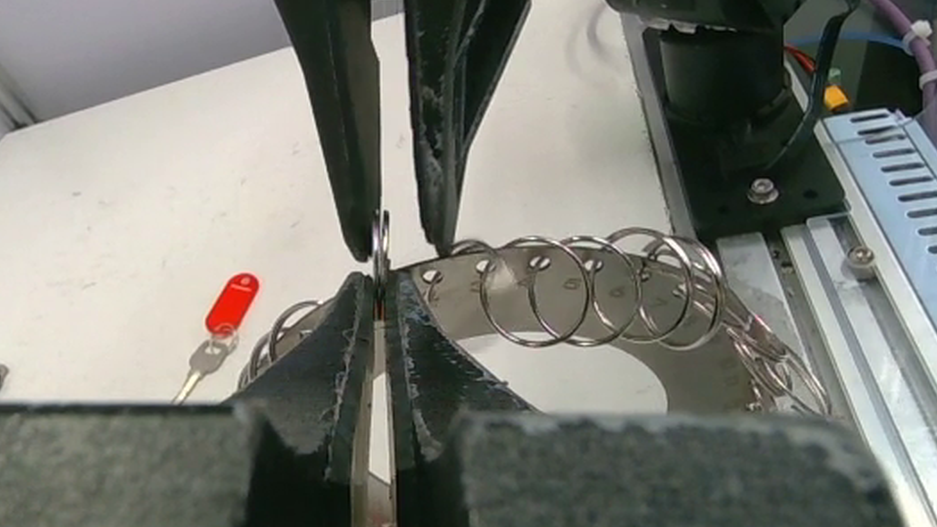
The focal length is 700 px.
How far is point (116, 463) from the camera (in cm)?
3.3
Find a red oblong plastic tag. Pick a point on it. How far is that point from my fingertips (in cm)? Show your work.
Where the fingertips would meet: at (385, 288), depth ≈ 14.9 cm
Red oblong plastic tag: at (227, 313), depth ≈ 44.1 cm
Ahead = object depth - fingertip depth = 44.1 - 14.9 = 29.2 cm
Right of the fingertips ≈ -9.9 cm
Down from the fingertips ≈ 5.1 cm
Straight-line distance = √(ahead² + right² + down²) = √(29.2² + (-9.9)² + 5.1²) = 31.3 cm
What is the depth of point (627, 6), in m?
0.357
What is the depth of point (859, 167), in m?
0.356
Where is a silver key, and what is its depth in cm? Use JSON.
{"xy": [215, 349], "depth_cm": 43.1}
